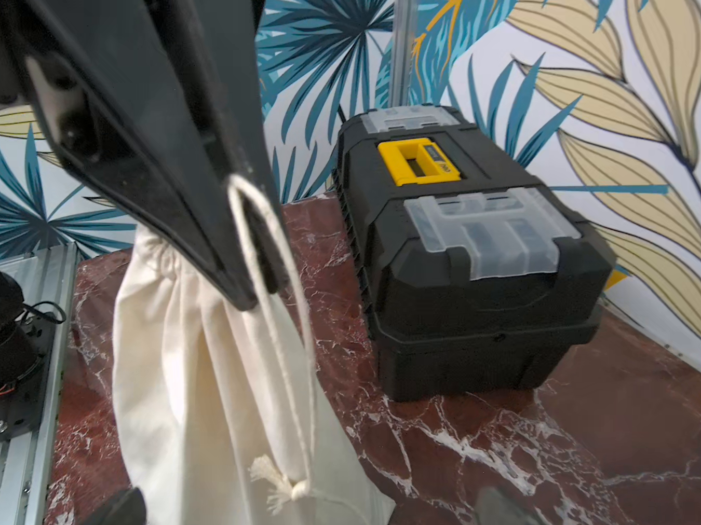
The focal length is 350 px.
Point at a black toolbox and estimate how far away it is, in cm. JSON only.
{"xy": [484, 266], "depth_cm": 28.4}
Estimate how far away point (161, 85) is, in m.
0.074
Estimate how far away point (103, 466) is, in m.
0.375
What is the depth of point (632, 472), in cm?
33.3
